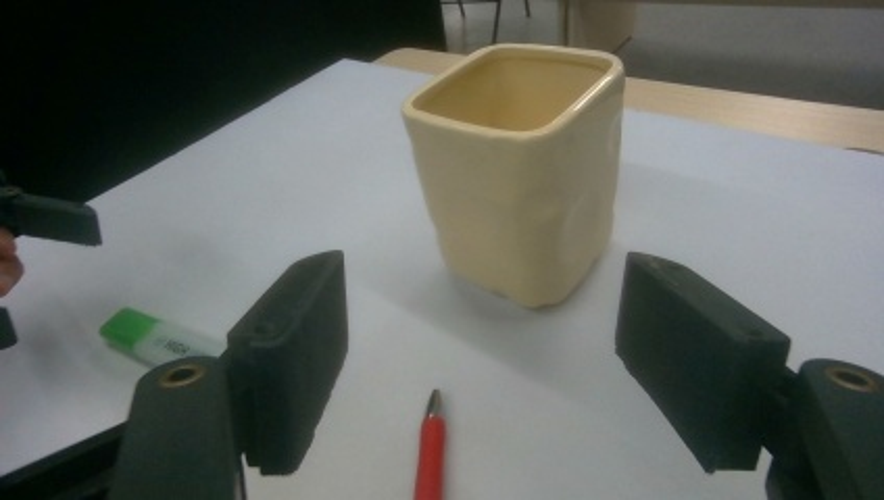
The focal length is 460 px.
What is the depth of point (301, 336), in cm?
7.2
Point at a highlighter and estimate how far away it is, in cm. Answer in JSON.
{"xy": [149, 338], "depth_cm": 27.4}
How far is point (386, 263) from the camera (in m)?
0.30
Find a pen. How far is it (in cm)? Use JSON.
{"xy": [430, 455], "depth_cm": 19.4}
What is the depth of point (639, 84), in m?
0.45
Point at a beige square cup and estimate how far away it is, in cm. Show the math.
Location: (513, 117)
Edges: (501, 292), (516, 45)
Apparent size = sqrt((516 - 501)^2 + (292 - 45)^2) = 247 px
Real size ≈ 13.2 cm
Distance = focal length * real size / apparent size = 460 * 13.2 / 247 = 24.6 cm
